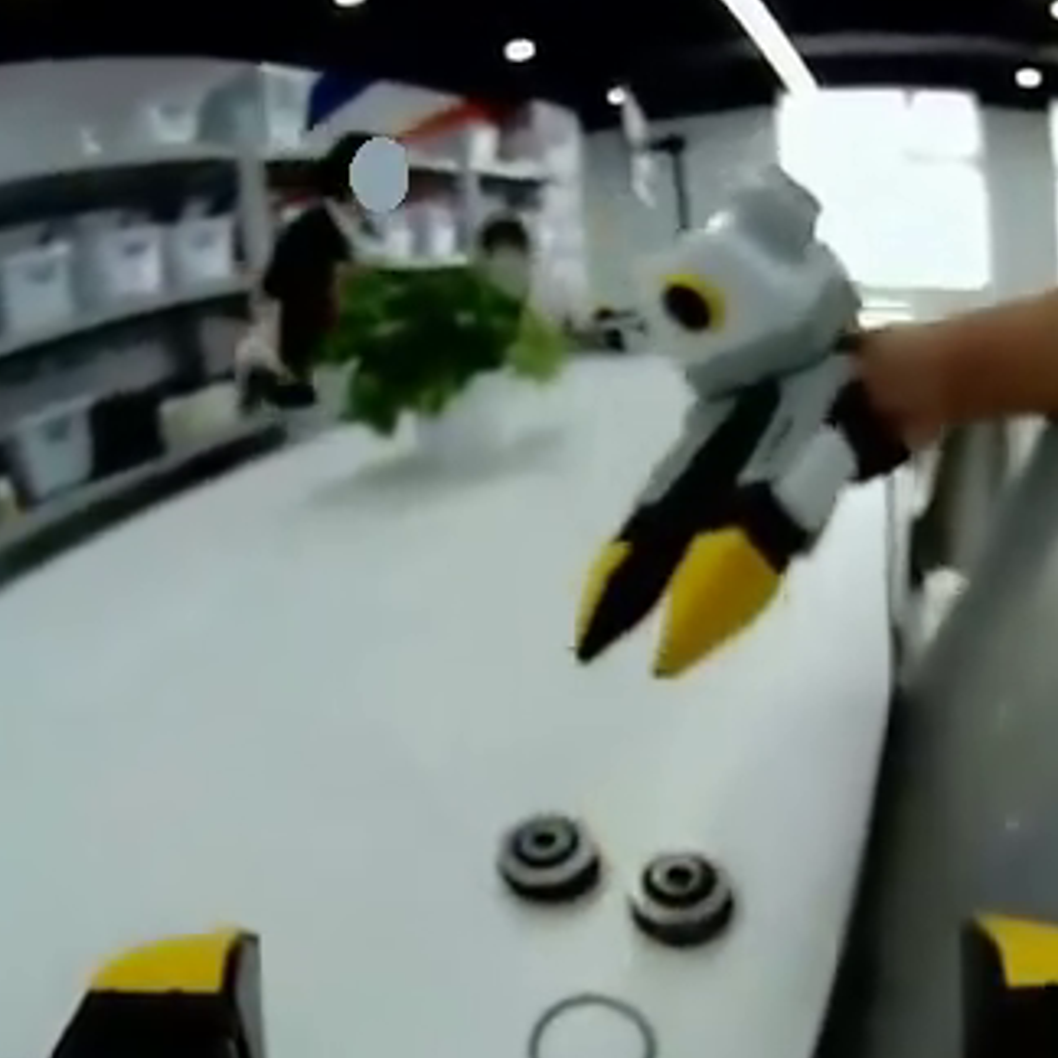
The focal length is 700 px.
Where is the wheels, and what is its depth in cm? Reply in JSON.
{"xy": [553, 857], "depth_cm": 28.0}
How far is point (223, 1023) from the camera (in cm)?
7.2
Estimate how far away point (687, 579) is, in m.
0.225
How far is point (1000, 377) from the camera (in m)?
0.277
